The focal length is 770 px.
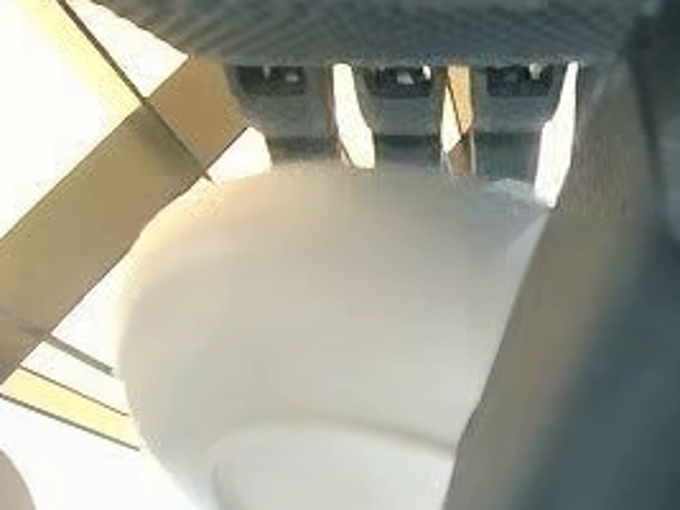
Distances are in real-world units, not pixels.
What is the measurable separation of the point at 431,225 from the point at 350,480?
0.194 feet

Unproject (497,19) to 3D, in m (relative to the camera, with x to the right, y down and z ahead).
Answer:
(0.014, -0.020, 0.066)

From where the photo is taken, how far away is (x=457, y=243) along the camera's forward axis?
4.75 inches

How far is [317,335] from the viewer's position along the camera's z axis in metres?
0.138

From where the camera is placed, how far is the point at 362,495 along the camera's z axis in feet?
0.511

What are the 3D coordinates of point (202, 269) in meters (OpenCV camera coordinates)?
(-0.022, 0.003, 0.139)

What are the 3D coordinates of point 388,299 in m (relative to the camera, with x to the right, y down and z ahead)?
(0.008, 0.008, 0.128)

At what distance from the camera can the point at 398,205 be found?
0.125 meters

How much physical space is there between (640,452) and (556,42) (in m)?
0.038

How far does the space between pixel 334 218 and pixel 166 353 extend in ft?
0.144

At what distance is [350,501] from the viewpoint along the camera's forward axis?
0.520 ft

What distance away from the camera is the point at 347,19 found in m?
0.071

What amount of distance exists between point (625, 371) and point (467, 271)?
0.219 ft

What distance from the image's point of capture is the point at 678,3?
0.170 ft

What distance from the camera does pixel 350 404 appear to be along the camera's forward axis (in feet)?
0.463

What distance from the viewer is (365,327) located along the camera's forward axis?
13.3 centimetres

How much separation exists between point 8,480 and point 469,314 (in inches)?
12.92

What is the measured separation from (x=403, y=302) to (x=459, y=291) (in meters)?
0.010
